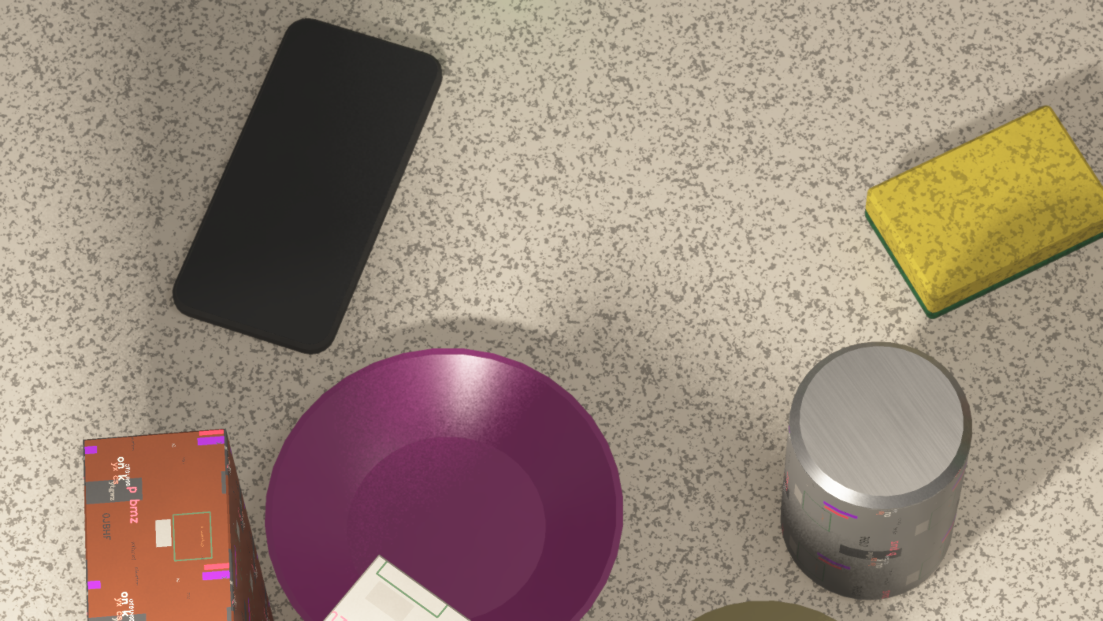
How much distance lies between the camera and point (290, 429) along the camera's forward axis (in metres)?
1.623

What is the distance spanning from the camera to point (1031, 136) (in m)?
1.650

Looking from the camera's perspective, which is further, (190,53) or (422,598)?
(190,53)

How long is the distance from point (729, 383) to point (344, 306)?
6.82 inches

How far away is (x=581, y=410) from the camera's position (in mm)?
1598

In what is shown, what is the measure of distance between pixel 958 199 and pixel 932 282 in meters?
0.042

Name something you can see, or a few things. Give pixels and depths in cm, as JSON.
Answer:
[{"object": "plate", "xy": [447, 489], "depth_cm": 160.5}, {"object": "can", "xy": [874, 469], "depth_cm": 149.0}]

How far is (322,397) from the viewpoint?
1603mm

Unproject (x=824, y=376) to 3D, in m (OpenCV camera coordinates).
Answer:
(0.111, 0.027, 1.508)

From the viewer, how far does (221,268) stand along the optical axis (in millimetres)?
1648

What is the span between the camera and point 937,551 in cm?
156.2

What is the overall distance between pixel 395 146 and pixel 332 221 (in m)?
0.046

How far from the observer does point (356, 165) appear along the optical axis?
65.68 inches

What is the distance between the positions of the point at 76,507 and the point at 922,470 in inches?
14.75

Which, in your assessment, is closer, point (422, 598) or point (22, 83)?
point (422, 598)

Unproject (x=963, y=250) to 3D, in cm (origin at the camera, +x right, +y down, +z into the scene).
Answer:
(18.0, -2.6, 162.7)

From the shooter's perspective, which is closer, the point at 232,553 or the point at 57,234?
the point at 232,553

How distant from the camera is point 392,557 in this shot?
1592mm
